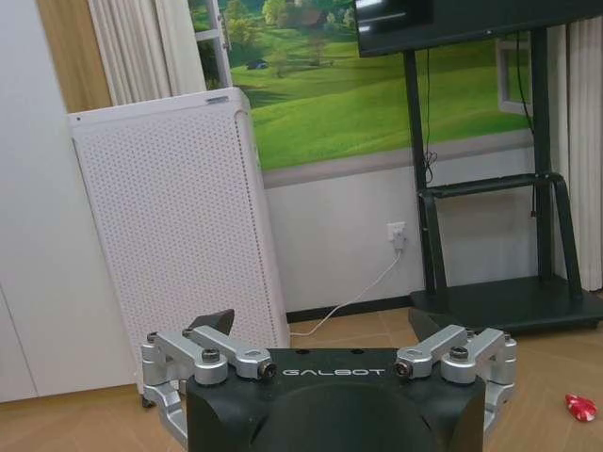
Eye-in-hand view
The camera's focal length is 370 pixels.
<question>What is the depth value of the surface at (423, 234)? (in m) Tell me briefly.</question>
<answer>It's about 1.67m away.</answer>
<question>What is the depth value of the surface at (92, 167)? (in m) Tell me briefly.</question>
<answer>It's about 1.21m away.</answer>
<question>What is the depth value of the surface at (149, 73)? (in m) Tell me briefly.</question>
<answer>It's about 1.51m away.</answer>
